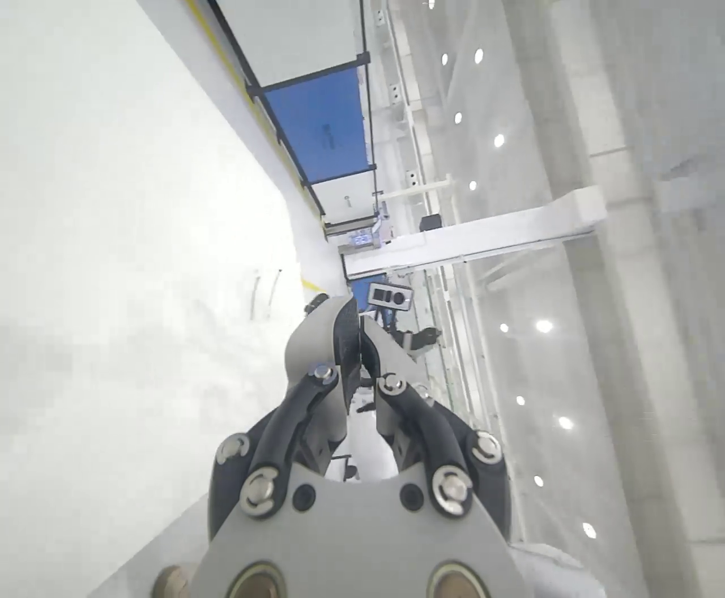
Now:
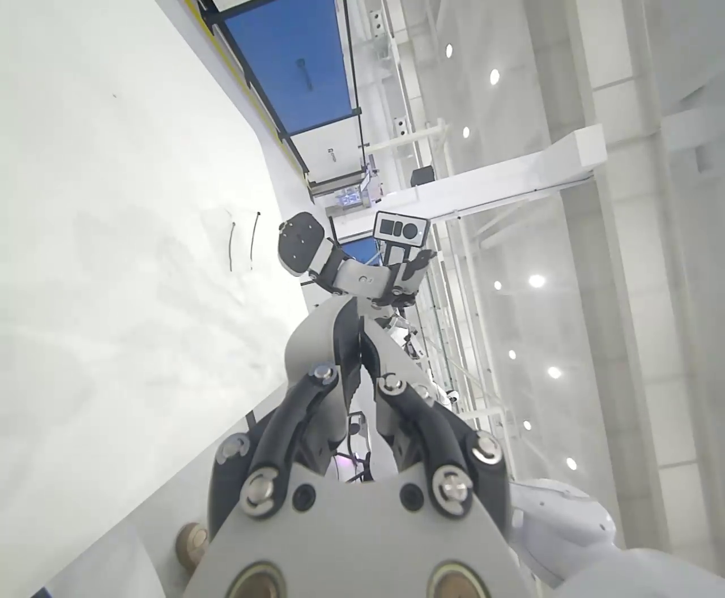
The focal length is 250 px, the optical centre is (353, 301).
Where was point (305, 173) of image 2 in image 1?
[321, 215]
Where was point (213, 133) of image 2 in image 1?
[249, 200]
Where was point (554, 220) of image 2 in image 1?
[559, 270]
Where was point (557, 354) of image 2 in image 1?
[567, 404]
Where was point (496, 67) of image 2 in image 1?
[500, 133]
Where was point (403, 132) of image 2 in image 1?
[414, 183]
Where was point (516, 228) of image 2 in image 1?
[522, 275]
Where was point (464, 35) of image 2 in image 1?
[471, 106]
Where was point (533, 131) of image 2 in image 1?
[535, 188]
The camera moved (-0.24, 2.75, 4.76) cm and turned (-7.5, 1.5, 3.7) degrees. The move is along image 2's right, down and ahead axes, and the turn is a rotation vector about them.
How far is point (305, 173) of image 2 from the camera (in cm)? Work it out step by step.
In image 1: (321, 215)
Lens distortion: small
With the camera's turn undone = (321, 215) rotated by (7.5, -1.5, -3.7) degrees = (305, 179)
Shift in y = 179 − 173 = 6 px, too small to triangulate
Estimated depth ≈ 287.0 cm
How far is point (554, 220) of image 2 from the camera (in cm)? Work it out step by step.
In image 1: (559, 270)
Lens distortion: small
With the camera's turn undone = (559, 270) rotated by (7.5, -1.5, -3.7) degrees = (550, 224)
Shift in x = 550 − 554 = -4 px, too small to triangulate
Estimated depth ≈ 300.9 cm
